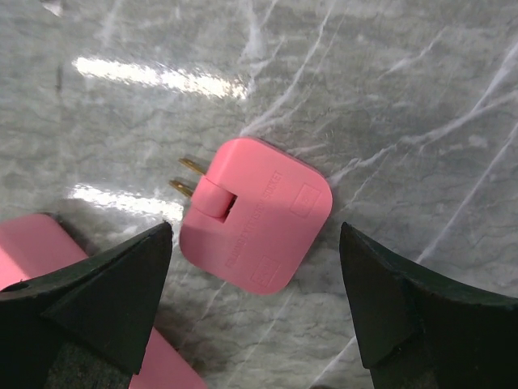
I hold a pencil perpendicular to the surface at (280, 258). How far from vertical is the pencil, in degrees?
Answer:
2
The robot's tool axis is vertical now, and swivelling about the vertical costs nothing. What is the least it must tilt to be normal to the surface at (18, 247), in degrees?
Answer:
68
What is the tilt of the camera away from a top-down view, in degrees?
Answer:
14
